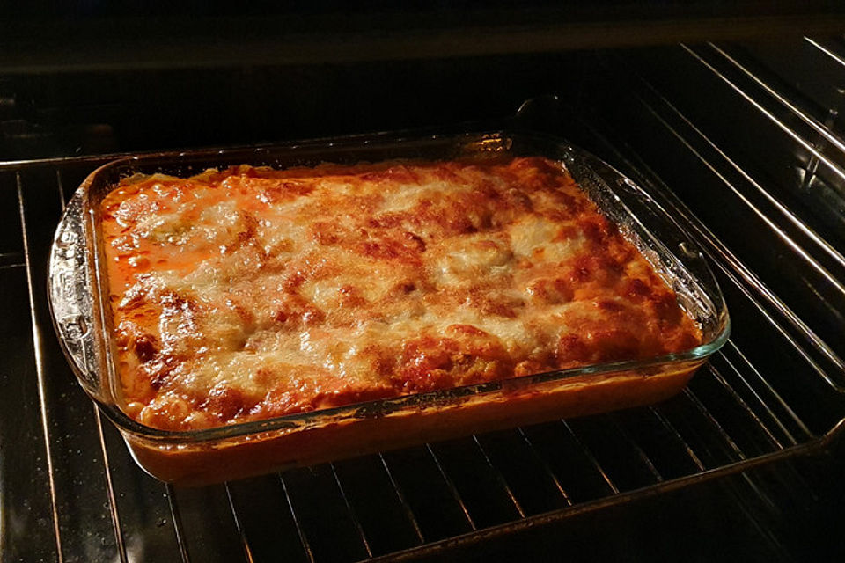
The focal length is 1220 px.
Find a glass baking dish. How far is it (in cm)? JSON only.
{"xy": [397, 411], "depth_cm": 62.2}
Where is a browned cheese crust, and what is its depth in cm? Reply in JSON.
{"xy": [364, 285], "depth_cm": 70.4}
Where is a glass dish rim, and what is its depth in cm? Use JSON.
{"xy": [385, 403], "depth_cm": 61.6}
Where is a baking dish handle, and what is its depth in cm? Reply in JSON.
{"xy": [74, 294], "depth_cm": 65.7}
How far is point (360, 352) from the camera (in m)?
0.658
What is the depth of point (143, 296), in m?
0.675
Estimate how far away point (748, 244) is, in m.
0.758
